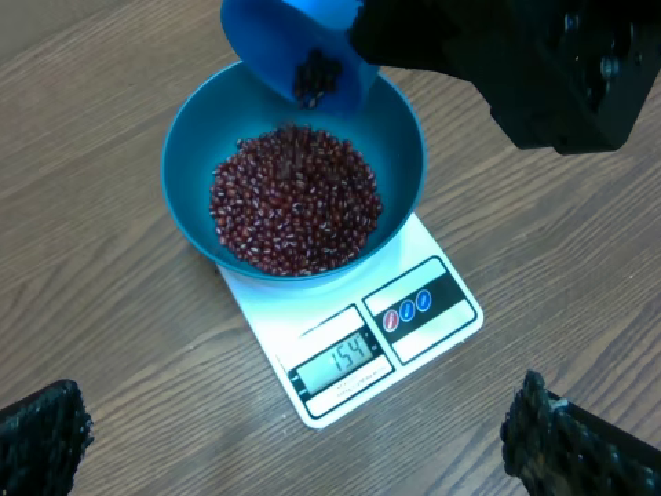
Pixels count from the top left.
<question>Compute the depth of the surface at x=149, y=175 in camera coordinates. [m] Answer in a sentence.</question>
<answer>I'd estimate 0.393 m.</answer>
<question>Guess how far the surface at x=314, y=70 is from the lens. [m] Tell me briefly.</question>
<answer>About 0.236 m from the camera.</answer>
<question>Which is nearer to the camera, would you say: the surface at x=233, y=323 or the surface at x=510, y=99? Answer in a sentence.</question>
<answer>The surface at x=510, y=99 is closer.</answer>
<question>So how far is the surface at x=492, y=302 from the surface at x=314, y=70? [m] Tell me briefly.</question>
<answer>0.222 m or so.</answer>
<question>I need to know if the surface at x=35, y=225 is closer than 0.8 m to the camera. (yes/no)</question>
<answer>yes</answer>
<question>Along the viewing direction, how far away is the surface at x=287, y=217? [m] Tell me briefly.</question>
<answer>Around 0.310 m.</answer>
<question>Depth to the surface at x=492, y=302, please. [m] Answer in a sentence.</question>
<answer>I'd estimate 0.351 m.</answer>
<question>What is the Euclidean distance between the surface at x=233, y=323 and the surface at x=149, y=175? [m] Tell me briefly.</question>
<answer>Roughly 0.158 m in a straight line.</answer>
